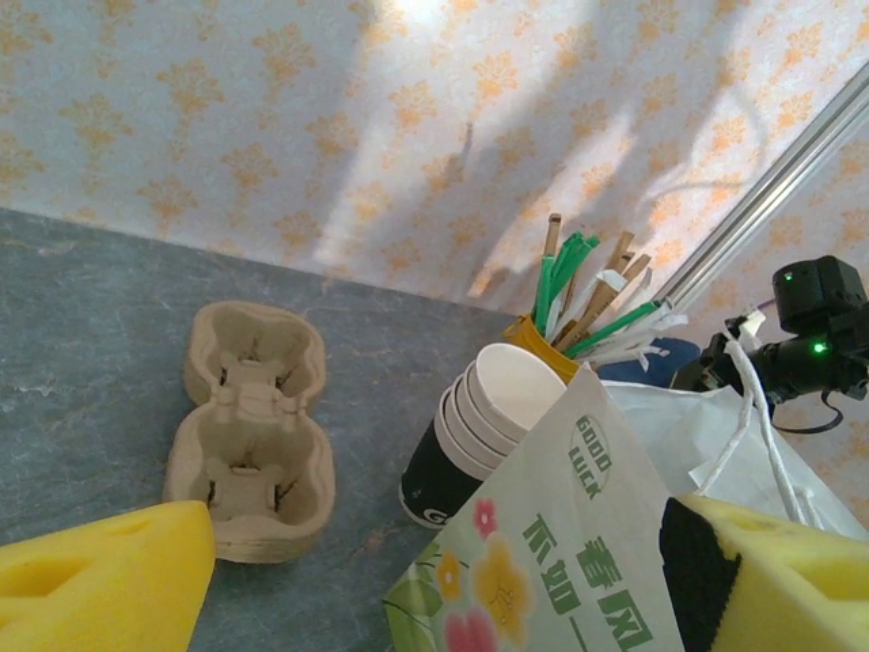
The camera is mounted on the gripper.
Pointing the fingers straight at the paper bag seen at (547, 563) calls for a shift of 5.4 cm to the right and 13.8 cm down.
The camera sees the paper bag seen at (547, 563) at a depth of 25.2 cm.
